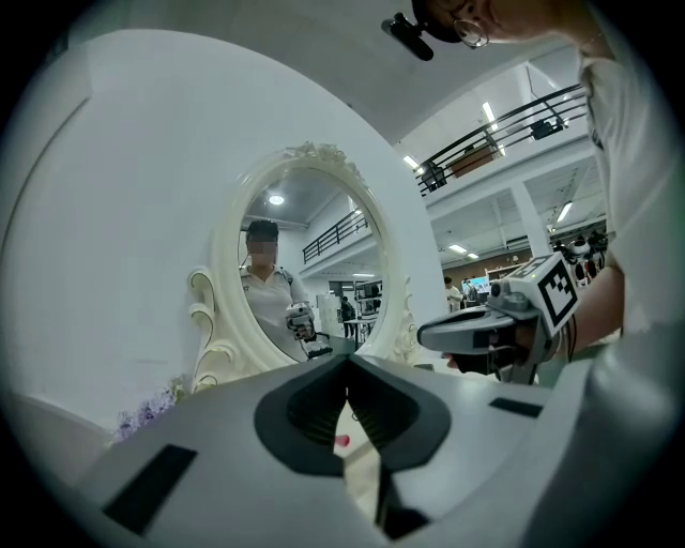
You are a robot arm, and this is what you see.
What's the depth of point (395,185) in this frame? 29 inches
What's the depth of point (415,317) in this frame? 22 inches
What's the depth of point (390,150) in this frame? 35 inches
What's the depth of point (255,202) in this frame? 12 inches
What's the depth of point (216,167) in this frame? 10 inches
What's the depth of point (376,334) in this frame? 18 inches
